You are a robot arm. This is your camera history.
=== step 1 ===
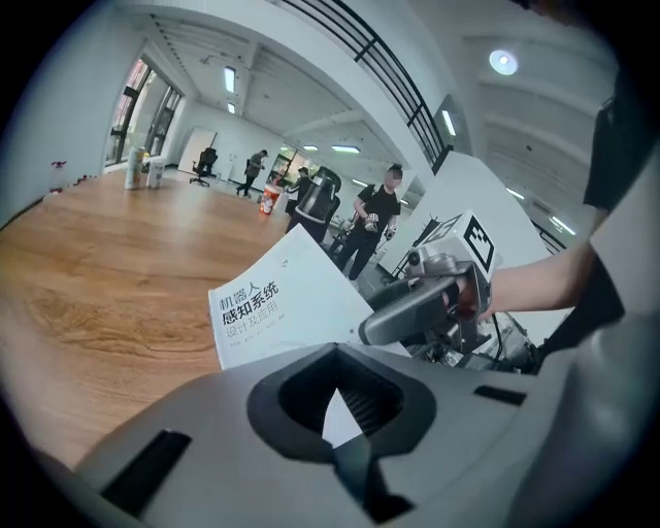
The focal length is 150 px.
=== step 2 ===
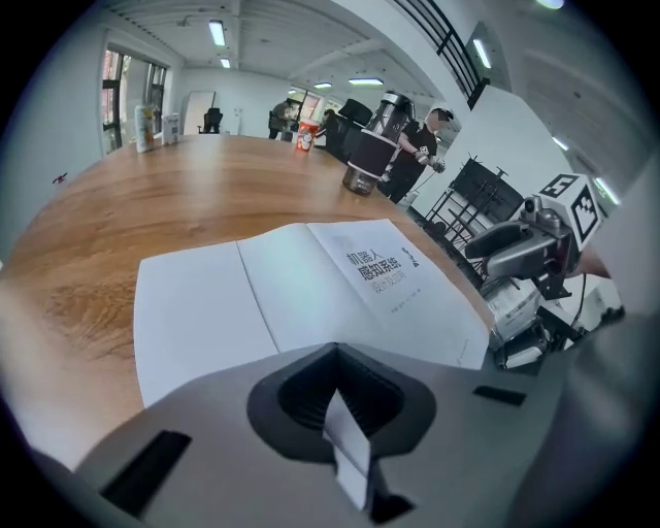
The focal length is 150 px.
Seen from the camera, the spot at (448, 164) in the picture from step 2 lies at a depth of 2.4 meters.
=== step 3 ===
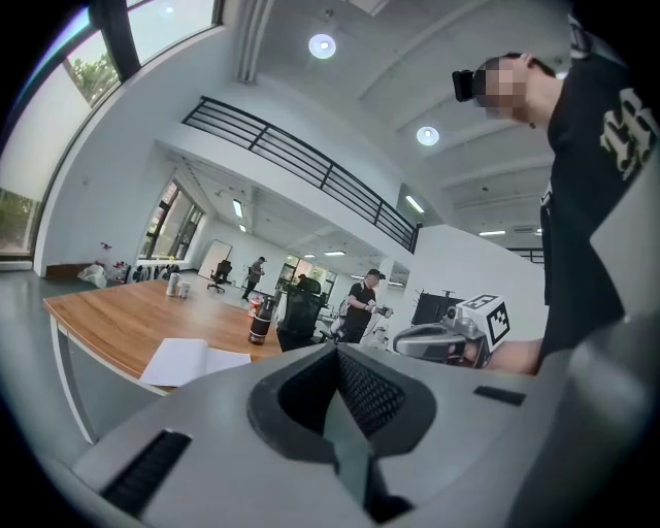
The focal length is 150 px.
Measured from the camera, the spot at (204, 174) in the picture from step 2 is 0.2 meters away.
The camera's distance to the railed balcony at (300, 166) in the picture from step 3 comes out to 2.6 meters.
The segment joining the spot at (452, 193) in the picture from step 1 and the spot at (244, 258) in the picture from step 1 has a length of 4.1 meters.
